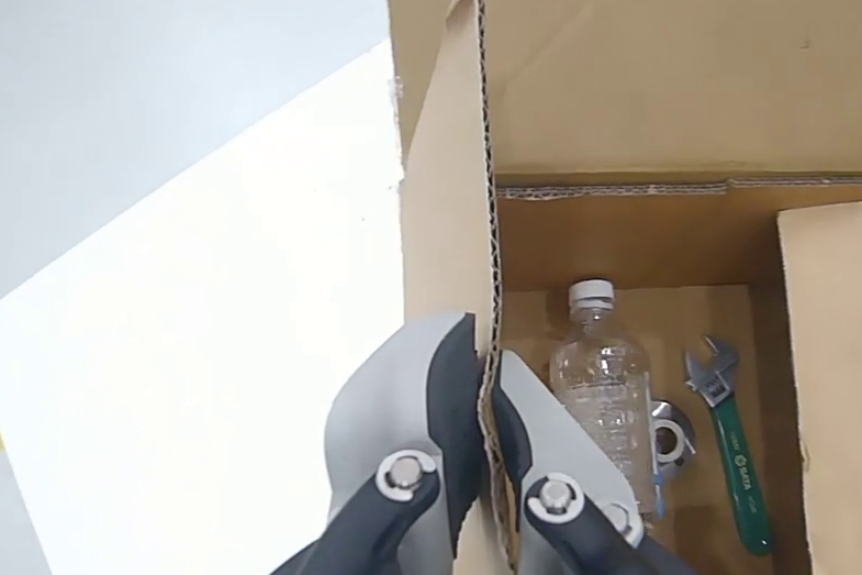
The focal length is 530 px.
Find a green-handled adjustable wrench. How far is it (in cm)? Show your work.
Location: (713, 380)
Endpoints: (706, 337), (746, 548)
Span in the image = √((746 - 706)² + (548 - 337)²) = 215 px
Real span ≈ 14.3 cm
Distance from the camera = focal length · real span / span in the image = 530 · 14.3 / 215 = 35.3 cm
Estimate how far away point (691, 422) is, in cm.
35.5
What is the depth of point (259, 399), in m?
0.444
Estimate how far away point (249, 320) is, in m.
0.456
